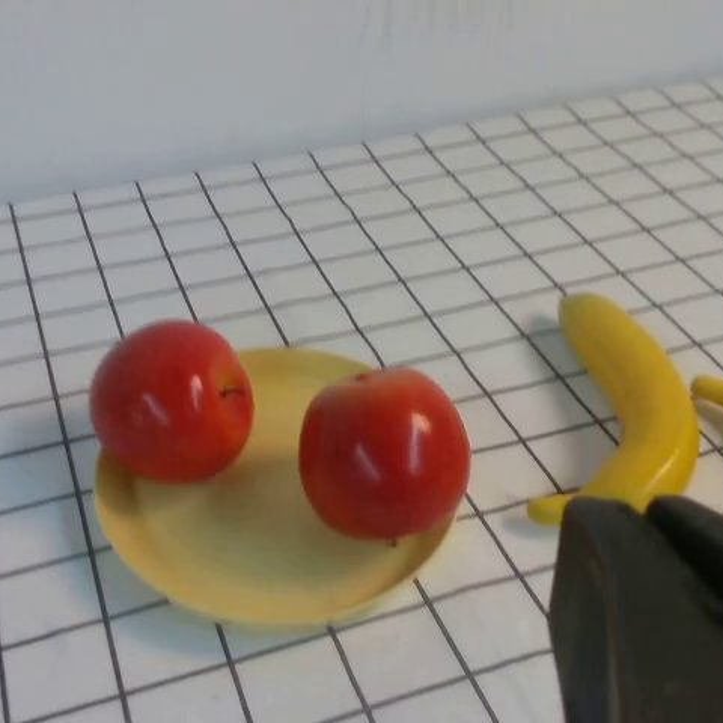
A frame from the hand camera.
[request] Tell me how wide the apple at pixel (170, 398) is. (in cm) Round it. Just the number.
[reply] 8
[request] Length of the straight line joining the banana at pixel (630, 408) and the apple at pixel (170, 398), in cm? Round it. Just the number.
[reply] 23
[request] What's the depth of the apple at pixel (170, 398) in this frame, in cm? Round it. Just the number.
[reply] 42
